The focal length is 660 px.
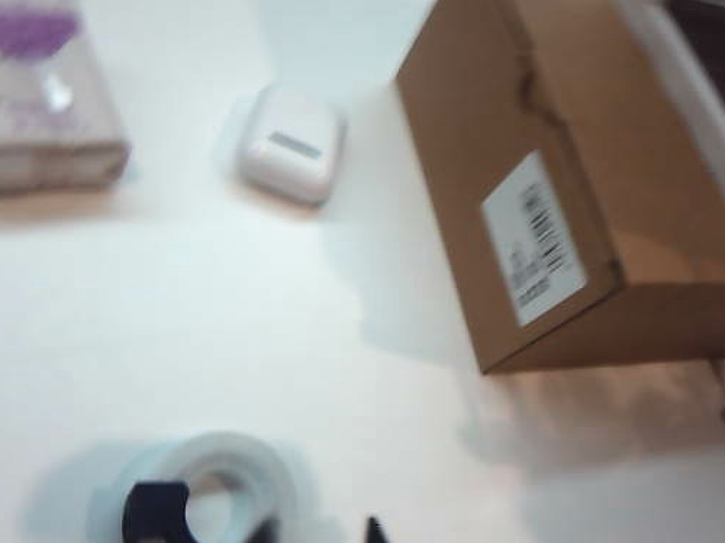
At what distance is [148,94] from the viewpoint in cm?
30.4

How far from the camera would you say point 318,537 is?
0.232m

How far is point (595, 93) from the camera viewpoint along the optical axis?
0.263m

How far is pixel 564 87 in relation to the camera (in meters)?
0.257

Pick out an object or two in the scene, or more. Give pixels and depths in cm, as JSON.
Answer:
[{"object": "tape", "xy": [209, 501], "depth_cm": 22.3}]

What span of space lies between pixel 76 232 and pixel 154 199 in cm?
3.4

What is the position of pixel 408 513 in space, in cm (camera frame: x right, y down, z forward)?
(1.7, 9.2, 24.8)

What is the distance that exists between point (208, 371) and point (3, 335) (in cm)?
6.8

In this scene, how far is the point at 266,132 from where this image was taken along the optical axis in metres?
0.285

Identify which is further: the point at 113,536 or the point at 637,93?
the point at 637,93

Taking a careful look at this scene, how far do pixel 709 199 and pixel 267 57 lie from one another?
221 mm

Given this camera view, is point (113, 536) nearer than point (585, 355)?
Yes

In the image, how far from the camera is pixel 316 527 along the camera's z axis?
0.764 feet

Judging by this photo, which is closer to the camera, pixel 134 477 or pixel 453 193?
pixel 134 477

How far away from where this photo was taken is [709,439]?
32.4cm

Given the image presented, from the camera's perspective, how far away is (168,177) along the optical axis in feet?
0.934

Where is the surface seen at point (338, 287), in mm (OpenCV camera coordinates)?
(-10, 7, 287)

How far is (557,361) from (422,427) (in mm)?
72
